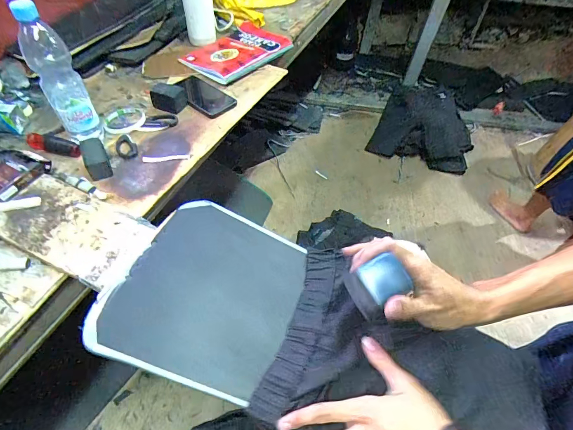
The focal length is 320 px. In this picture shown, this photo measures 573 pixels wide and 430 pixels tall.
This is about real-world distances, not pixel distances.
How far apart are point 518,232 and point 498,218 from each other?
0.102 metres

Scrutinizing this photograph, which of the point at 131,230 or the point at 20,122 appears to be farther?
the point at 20,122

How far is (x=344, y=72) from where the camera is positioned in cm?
210.5

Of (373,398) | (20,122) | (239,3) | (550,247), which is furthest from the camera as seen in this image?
(550,247)

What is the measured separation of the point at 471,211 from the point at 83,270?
5.478 ft

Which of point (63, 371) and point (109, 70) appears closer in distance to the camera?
point (109, 70)

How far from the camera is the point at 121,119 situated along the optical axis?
665 mm

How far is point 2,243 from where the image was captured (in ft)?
1.581

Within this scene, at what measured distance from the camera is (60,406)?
3.189 feet

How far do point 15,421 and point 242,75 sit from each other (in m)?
1.184

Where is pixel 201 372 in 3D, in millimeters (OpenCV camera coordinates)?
(-105, 193, 385)

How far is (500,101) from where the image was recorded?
6.921ft

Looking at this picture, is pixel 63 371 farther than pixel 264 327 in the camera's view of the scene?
Yes

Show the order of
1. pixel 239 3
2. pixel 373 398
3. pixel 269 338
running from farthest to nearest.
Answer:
pixel 239 3 → pixel 269 338 → pixel 373 398

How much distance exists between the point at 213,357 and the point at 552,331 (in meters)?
0.438

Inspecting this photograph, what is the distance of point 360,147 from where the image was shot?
186.1 centimetres

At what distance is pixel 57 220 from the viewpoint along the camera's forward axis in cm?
49.6

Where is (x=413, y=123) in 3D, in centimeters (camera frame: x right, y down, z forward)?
(69.4, -50.3, 186.0)

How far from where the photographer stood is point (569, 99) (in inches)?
79.35

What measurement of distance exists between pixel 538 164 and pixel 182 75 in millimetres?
1769

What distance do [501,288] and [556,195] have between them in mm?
1202

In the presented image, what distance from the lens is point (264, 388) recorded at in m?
0.369

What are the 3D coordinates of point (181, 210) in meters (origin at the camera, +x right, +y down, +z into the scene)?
(-0.168, -0.007, 0.508)
